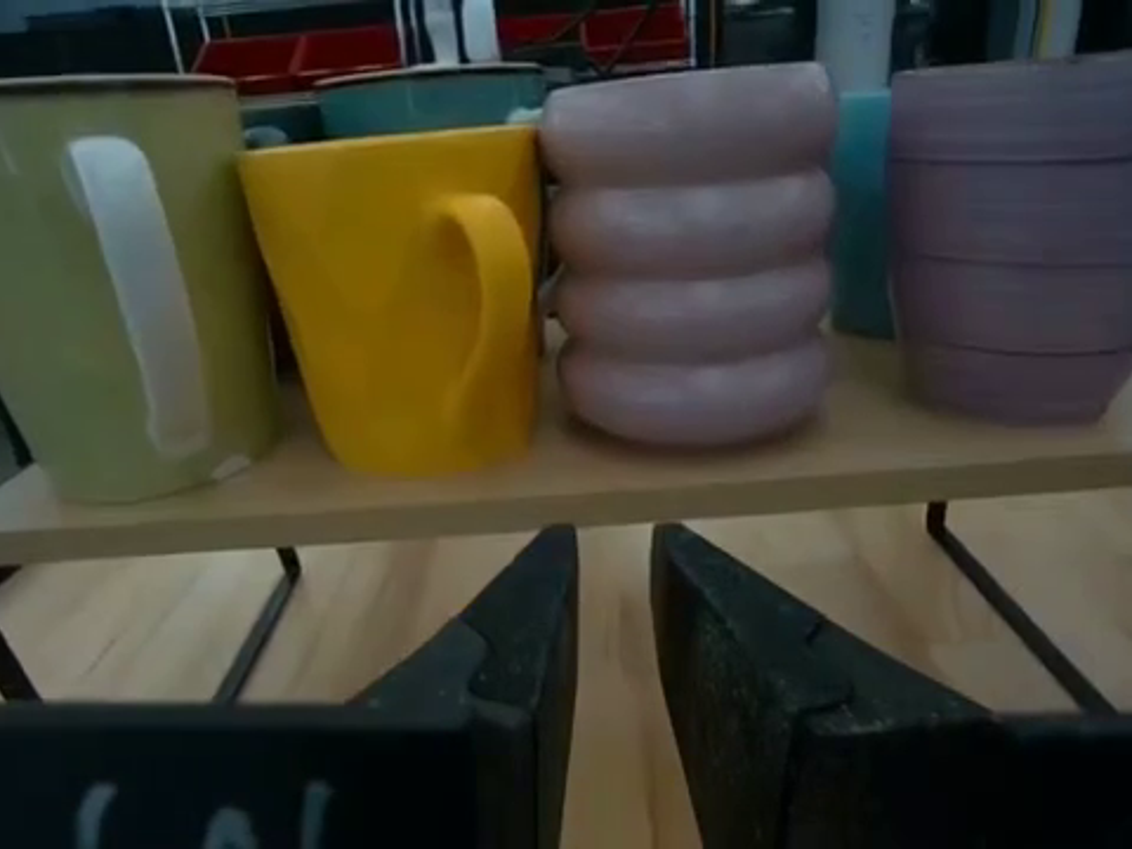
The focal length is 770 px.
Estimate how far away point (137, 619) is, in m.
0.408
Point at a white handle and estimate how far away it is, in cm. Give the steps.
Pixel: (147, 288)
Edge pixels: (98, 137), (196, 452)
Span in the image = sqrt((196 - 98)^2 + (452 - 137)^2) = 330 px
Actual span: about 9.2 cm
Distance = focal length * actual span / span in the image = 770 * 9.2 / 330 = 21.5 cm
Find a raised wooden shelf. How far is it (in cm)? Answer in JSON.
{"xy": [1024, 437], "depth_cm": 23.0}
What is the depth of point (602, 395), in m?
0.230
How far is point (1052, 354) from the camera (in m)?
0.220
